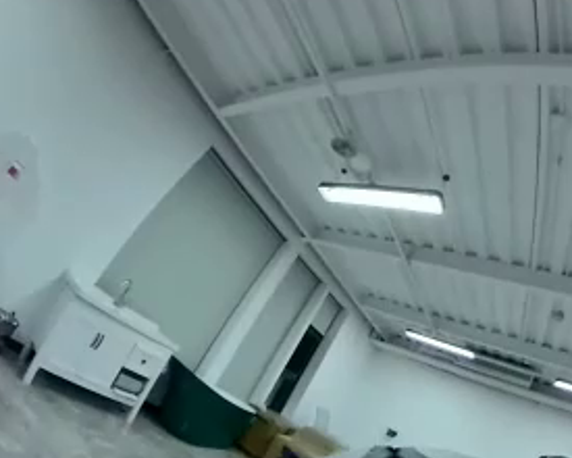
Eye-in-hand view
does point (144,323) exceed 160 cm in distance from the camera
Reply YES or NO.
YES
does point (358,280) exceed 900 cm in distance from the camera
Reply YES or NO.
NO
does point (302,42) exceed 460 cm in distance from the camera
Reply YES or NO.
NO
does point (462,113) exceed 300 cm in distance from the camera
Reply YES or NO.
NO
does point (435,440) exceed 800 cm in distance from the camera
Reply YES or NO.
NO
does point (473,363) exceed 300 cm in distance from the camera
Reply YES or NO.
YES
